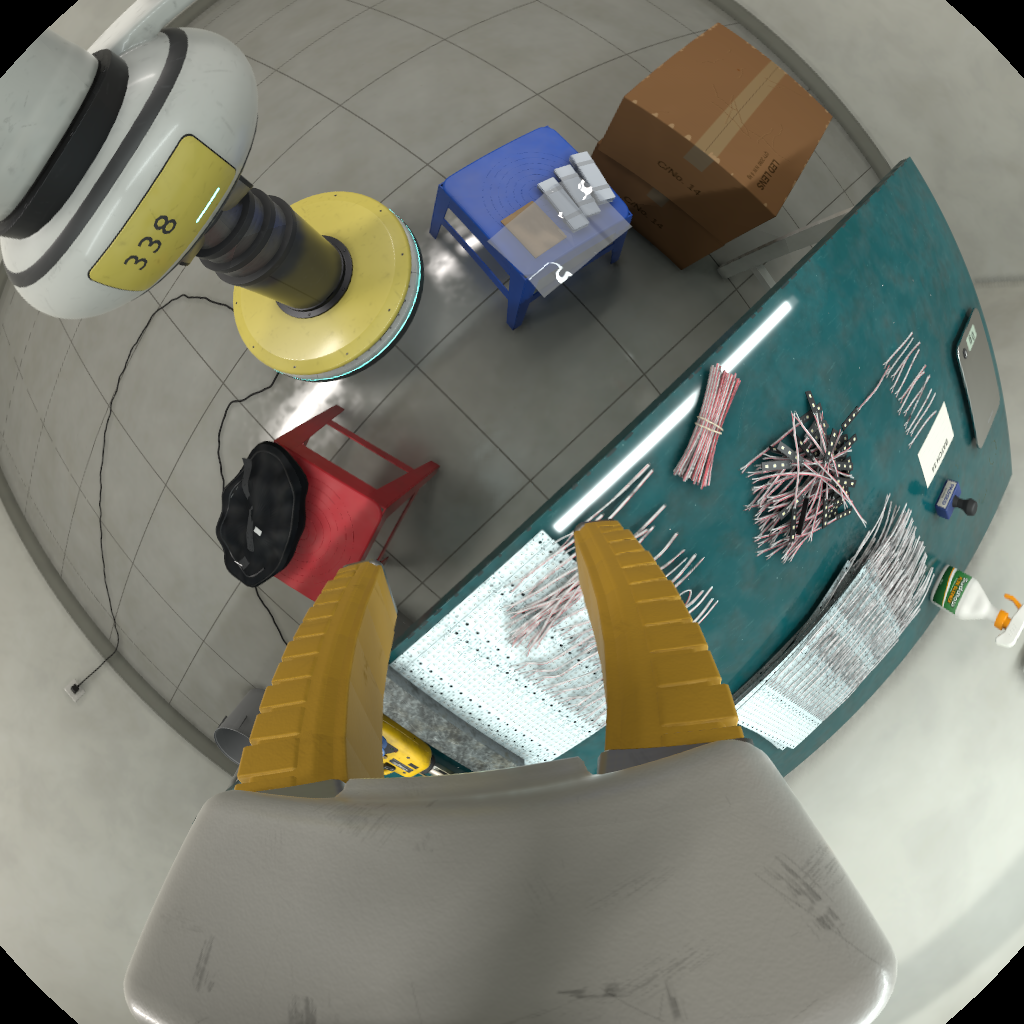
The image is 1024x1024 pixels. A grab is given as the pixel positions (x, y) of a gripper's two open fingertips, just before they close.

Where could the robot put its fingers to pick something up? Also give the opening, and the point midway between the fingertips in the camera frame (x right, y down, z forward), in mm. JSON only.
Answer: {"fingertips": [[685, 413], [723, 433]], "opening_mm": 48, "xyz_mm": [187, -85, 354]}

